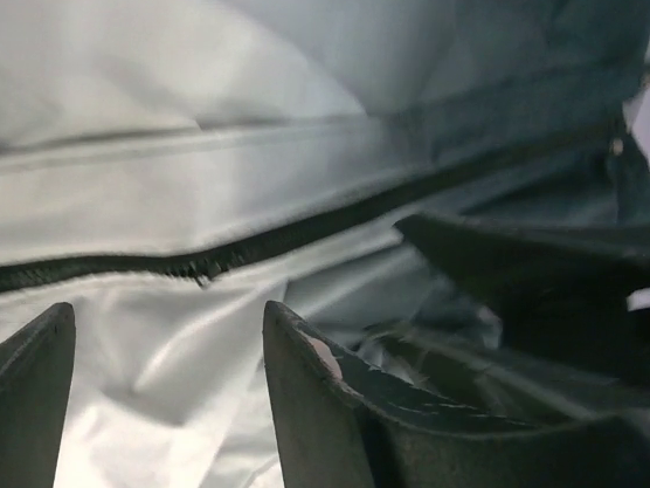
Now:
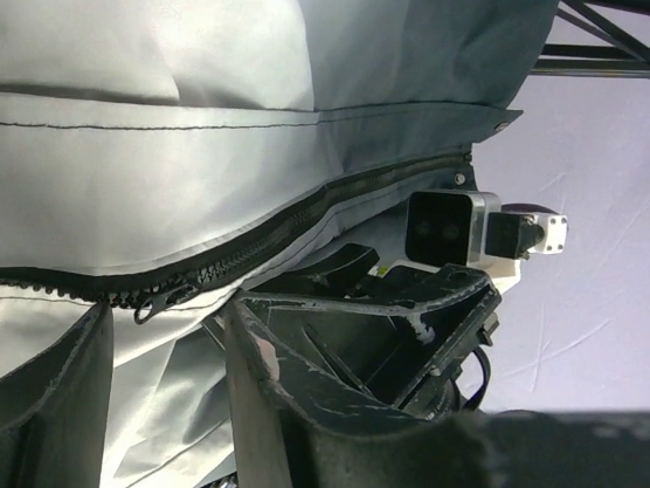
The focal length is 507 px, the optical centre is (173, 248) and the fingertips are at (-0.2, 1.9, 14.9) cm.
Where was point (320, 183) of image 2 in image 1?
[397, 174]
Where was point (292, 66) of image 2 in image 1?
[315, 84]
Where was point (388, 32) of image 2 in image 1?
[437, 29]
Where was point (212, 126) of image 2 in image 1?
[235, 144]
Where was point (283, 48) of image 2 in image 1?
[293, 73]
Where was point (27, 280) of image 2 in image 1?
[123, 266]
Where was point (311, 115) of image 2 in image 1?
[366, 120]
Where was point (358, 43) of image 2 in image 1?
[409, 48]
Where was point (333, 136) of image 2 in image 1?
[410, 133]
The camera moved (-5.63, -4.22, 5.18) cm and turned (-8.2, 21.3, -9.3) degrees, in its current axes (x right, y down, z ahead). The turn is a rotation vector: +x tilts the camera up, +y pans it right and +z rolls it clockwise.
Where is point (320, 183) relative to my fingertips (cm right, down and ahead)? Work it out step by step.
Match in image 1: (397, 174)
Lens distortion: small
With the camera's turn undone = (397, 174) rotated by (8.2, -21.3, 9.3) degrees = (213, 128)
Parallax in x = 213 - 320 = -107 px
Pixels from centre = 213 - 173 = 40 px
Depth = (focal length * move right - pixels from centre * move ahead) / parallax = (507 * (-5.63) - 40 * 5.18) / (-107) = (-2854.41 - 207.2) / (-107) = -3061.61 / (-107) = 28.6 cm
Right of the camera = (x - centre x) * depth / focal length = (320 - 173) * 28.6 / 507 = 8.3 cm
Down from the camera = (y - centre y) * depth / focal length = (183 - 248) * 28.6 / 507 = -3.7 cm
From the fingertips = (right, down, depth) - fingertips = (8.3, -3.7, 28.6) - (-0.2, 1.9, 14.9) = (8.5, -5.6, 13.7) cm
Would the fingertips close on that exact spot? no
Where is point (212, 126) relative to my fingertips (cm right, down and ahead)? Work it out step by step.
Match in image 1: (235, 144)
Lens distortion: small
With the camera's turn undone = (235, 144) rotated by (8.2, -21.3, 9.3) degrees = (66, 59)
Parallax in x = 66 - 212 = -146 px
Pixels from centre = 66 - 173 = -107 px
Depth = (focal length * move right - pixels from centre * move ahead) / parallax = (507 * (-5.63) - (-107) * 5.18) / (-146) = (-2854.41 - (-554.26)) / (-146) = -2300.15 / (-146) = 15.8 cm
Right of the camera = (x - centre x) * depth / focal length = (212 - 173) * 15.8 / 507 = 1.2 cm
Down from the camera = (y - centre y) * depth / focal length = (126 - 248) * 15.8 / 507 = -3.8 cm
From the fingertips = (right, down, depth) - fingertips = (1.2, -3.8, 15.8) - (-0.2, 1.9, 14.9) = (1.4, -5.7, 0.9) cm
Would the fingertips close on that exact spot? no
